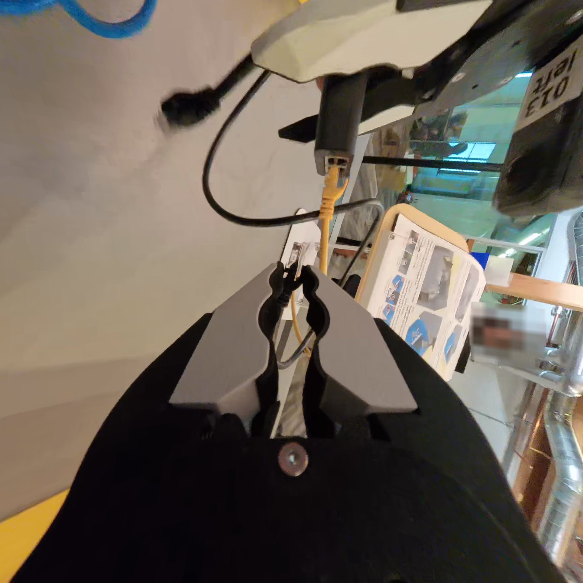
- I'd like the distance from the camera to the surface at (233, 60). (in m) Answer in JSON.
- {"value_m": 0.254}
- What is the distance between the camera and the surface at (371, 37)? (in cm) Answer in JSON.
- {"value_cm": 9.6}
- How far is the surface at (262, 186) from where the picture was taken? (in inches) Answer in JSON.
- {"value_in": 14.0}
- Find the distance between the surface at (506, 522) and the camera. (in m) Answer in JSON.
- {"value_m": 0.045}
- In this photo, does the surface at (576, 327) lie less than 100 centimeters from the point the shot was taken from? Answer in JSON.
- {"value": false}
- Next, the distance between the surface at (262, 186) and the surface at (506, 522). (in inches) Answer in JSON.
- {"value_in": 14.8}
